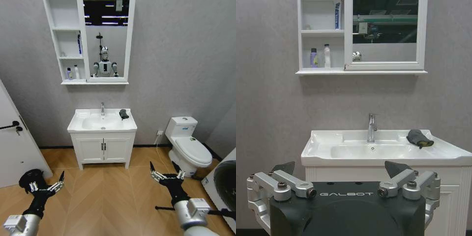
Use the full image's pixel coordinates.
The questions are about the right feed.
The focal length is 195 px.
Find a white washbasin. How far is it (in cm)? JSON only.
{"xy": [388, 154], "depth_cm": 113.1}
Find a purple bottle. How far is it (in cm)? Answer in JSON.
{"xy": [313, 58], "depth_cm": 113.9}
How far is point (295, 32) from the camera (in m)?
1.195
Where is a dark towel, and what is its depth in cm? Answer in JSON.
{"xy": [419, 138], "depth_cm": 114.2}
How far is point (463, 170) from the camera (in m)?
0.859
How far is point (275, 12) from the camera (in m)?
1.181
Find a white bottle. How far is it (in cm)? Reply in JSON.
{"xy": [327, 55], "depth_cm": 114.8}
